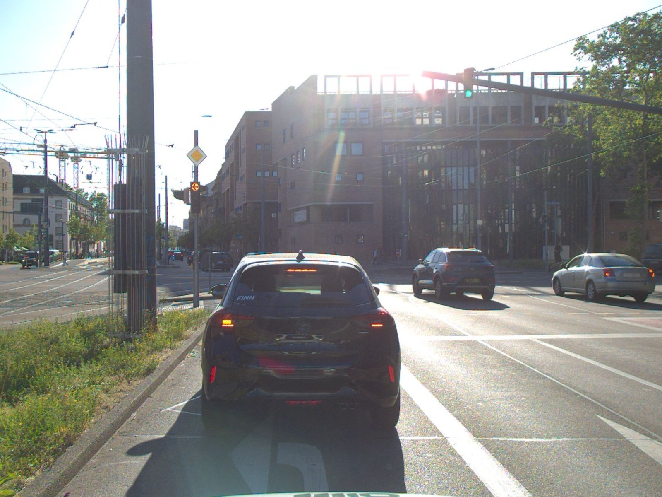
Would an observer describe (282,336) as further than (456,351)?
No

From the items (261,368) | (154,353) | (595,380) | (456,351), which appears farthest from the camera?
(456,351)

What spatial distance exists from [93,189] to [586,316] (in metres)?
30.2

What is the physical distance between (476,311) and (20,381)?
12167mm

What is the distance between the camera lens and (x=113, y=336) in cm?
1017

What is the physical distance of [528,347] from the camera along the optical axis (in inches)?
421

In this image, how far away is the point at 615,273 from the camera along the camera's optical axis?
20664 mm

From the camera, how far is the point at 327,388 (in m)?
5.18

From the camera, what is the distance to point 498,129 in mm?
75011

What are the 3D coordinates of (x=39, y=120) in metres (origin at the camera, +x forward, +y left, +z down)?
(21.18, 9.38, -3.90)

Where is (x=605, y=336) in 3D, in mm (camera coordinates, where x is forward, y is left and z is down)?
(12034, -4867, 1495)

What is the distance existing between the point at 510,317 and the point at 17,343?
1046 cm

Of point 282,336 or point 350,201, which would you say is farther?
point 350,201

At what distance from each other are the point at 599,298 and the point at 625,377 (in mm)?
13897

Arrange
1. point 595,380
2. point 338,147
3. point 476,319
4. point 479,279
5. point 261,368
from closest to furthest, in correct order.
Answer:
point 261,368
point 595,380
point 476,319
point 479,279
point 338,147

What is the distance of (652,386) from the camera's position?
7.74 meters

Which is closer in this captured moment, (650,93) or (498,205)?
(650,93)

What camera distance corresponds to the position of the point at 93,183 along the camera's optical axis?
39.1 meters

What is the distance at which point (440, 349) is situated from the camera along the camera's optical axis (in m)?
10.5

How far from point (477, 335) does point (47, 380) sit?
7.62 m

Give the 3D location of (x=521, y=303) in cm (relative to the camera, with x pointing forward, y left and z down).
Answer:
(1942, -549, 150)

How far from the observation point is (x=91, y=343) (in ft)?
31.1

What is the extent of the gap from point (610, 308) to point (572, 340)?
7280mm
